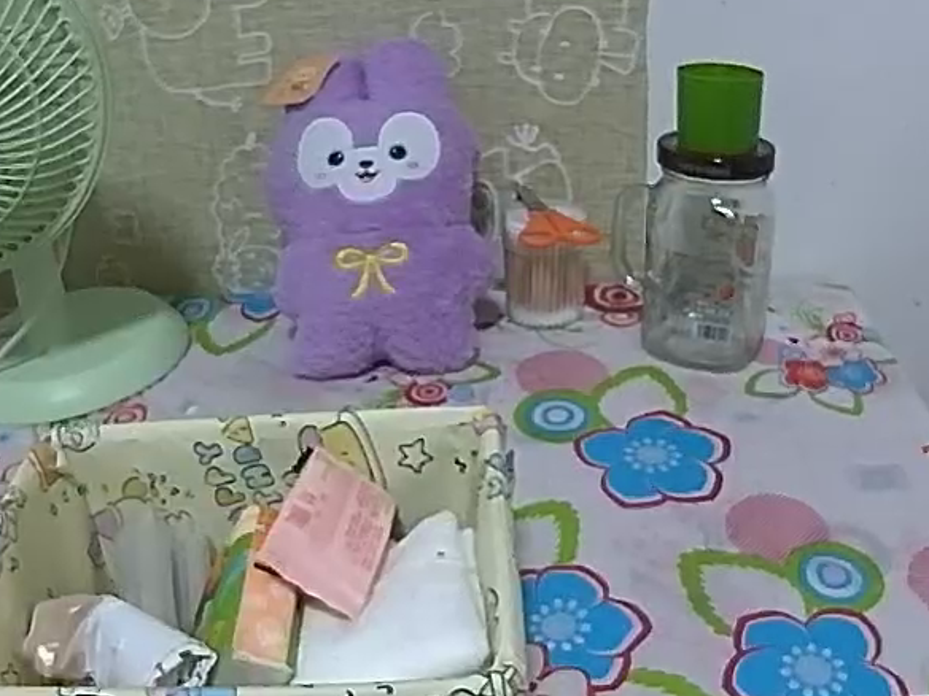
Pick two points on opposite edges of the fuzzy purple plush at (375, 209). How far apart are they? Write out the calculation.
Physical size ≈ 12.2 cm
Opposite edges: (279, 219), (469, 201)
Size in the image = √((469 − 279)² + (219 − 201)²) = 191 px
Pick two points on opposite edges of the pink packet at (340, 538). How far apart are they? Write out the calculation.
Physical size ≈ 4.1 cm
Opposite edges: (282, 504), (382, 562)
Size in the image = √((382 − 282)² + (562 − 504)²) = 116 px
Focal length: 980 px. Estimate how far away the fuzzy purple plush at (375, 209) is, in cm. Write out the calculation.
Distance from the camera = focal length × physical size ÷ size in the image = 980 × 12.2 ÷ 191 = 62.6 cm
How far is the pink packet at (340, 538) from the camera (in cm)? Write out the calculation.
Distance from the camera = focal length × physical size ÷ size in the image = 980 × 4.1 ÷ 116 = 34.6 cm
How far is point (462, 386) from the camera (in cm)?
60.6
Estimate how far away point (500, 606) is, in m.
0.299
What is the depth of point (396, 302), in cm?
59.5
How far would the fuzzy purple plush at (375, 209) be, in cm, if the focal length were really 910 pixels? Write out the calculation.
Distance from the camera = focal length × physical size ÷ size in the image = 910 × 12.2 ÷ 191 = 58.1 cm
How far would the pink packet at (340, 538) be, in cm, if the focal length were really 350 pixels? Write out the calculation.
Distance from the camera = focal length × physical size ÷ size in the image = 350 × 4.1 ÷ 116 = 12.4 cm
